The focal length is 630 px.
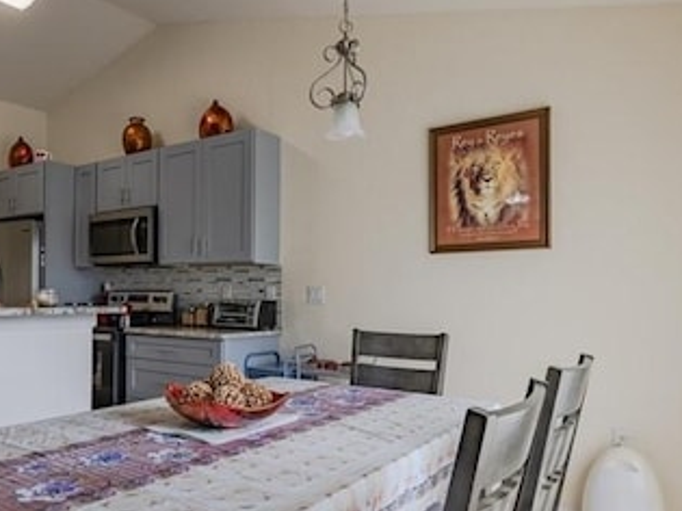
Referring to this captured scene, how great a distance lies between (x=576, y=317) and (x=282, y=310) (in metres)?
1.74

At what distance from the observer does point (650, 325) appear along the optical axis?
10.2ft

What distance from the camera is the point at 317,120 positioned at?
4.04 metres

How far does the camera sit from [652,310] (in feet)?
10.2

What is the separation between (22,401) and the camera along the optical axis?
2608 millimetres

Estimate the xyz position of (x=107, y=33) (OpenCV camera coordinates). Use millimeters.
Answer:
(-1796, -1683, 4664)

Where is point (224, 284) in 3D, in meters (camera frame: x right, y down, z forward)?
(-0.86, 0.22, 4.42)

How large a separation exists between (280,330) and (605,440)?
1.93 m

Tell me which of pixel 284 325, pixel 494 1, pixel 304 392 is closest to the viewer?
pixel 304 392

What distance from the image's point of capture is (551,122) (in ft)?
11.0

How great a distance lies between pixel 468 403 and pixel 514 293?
1315 mm

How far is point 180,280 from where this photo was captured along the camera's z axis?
463 centimetres

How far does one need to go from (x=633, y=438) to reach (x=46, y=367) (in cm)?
277

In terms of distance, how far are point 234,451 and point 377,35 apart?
9.82 feet

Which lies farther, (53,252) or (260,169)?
(53,252)

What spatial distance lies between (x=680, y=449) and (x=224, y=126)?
10.2 ft

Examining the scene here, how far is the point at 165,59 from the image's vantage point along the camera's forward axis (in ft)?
15.5

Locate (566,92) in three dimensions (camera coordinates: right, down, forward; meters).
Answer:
(1.06, -0.78, 3.34)

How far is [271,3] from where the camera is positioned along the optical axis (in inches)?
154

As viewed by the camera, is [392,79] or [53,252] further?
[53,252]

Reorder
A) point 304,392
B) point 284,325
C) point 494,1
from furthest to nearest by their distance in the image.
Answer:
point 284,325, point 494,1, point 304,392

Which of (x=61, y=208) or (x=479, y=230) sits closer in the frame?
(x=479, y=230)

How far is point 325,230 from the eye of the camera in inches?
155
